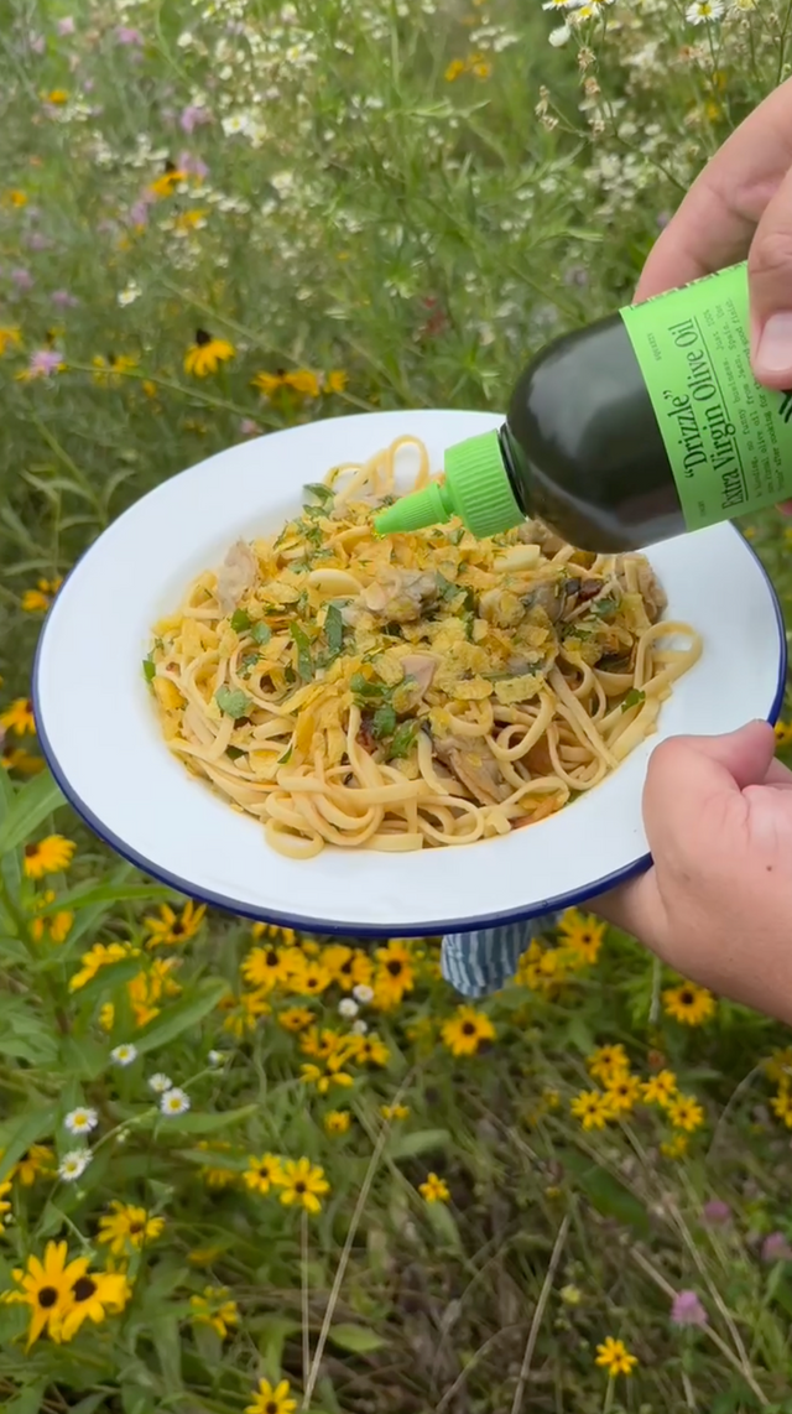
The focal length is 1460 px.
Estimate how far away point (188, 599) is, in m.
0.537
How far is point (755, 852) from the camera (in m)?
0.406
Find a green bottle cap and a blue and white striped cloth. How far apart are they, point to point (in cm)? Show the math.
Green bottle cap: at (462, 494), depth ≈ 45.4 cm
Blue and white striped cloth: at (488, 955), depth ≈ 48.8 cm
Difference across the image ≈ 15.0 cm
Depth difference = 48.8 − 45.4 = 3.4 cm
Straight-line distance = √(difference across the image² + depth difference²) = √(15.0² + 3.4²) = 15.4 cm
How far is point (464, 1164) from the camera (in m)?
0.575
